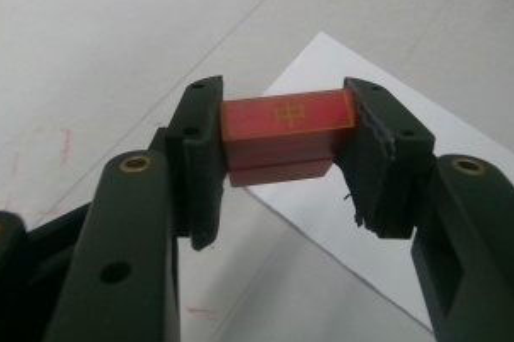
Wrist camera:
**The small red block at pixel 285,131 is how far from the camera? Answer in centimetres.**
9.6 centimetres

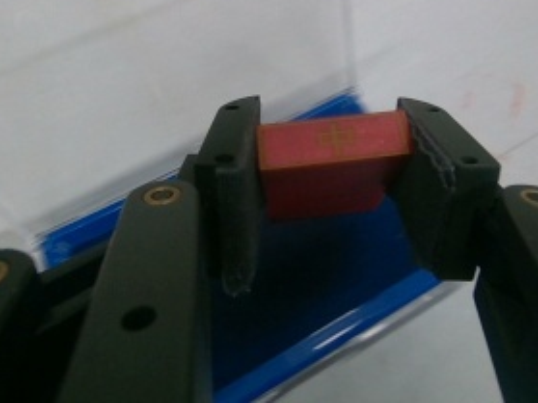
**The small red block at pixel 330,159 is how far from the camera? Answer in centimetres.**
9.7 centimetres

